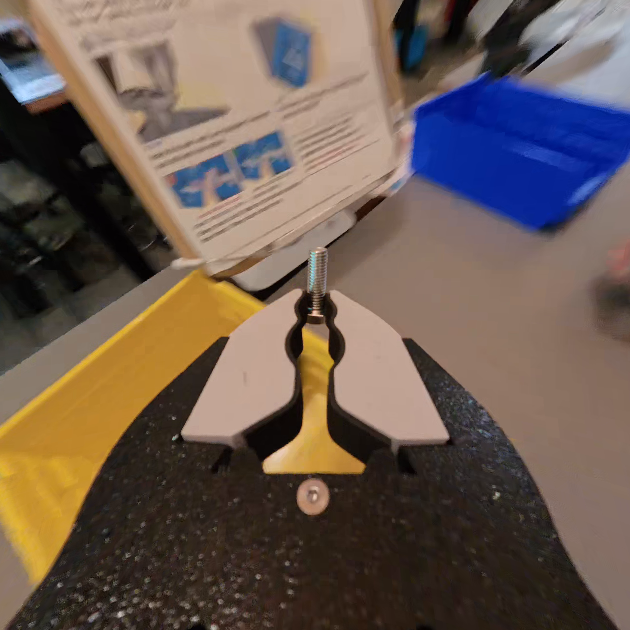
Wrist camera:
Which sits in front relative to the camera, the surface at 375,126 or the surface at 103,229?

surface at 375,126

What is the depth value of the surface at 182,177? (in centimetres)

23.1

What is the range offset of the surface at 540,95 behind the surface at 234,327? (in centimetres)

14.4

